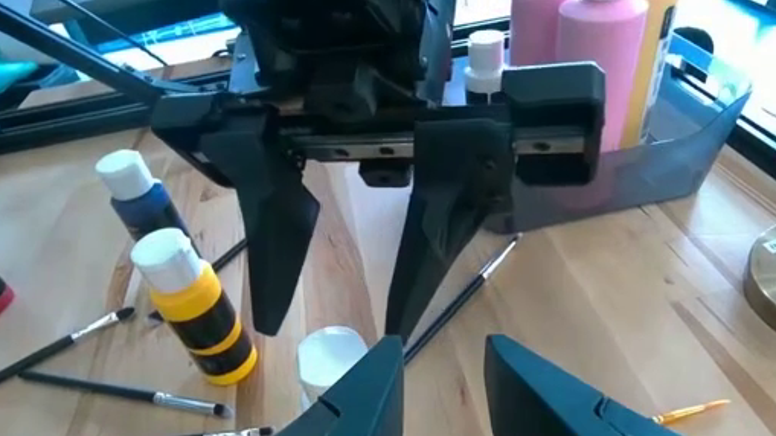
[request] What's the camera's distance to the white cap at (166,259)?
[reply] 23 cm.
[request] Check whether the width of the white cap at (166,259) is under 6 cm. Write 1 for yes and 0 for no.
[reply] 1
